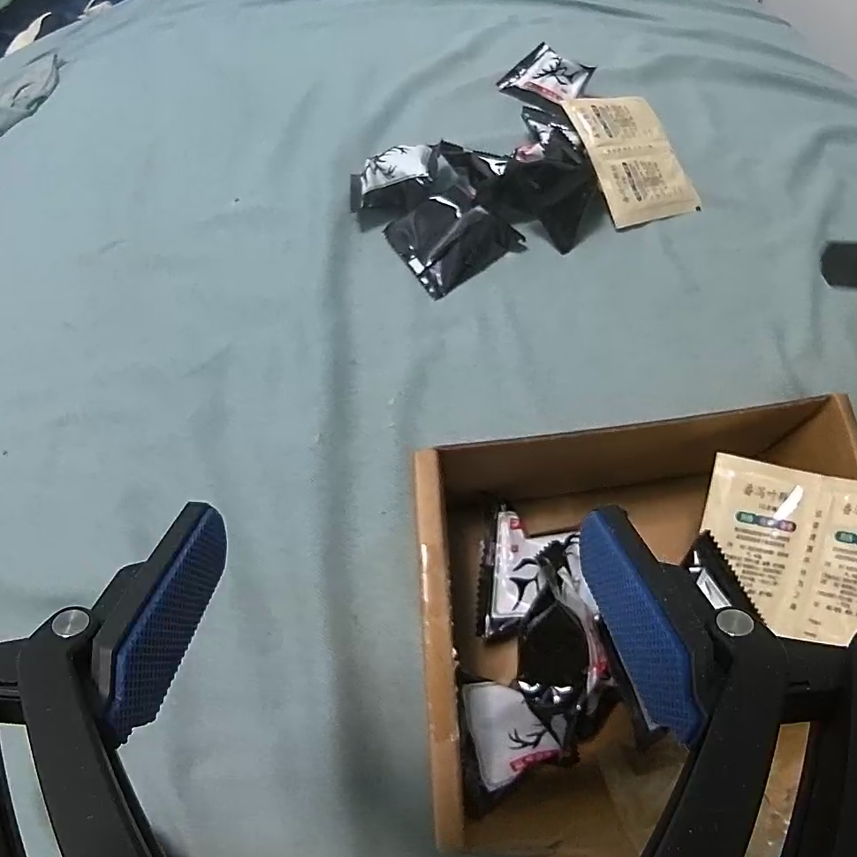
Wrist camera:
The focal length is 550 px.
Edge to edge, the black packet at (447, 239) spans 0.056m.
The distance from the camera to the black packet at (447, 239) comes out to 0.299m.
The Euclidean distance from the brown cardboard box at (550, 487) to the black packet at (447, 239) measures 0.150m.
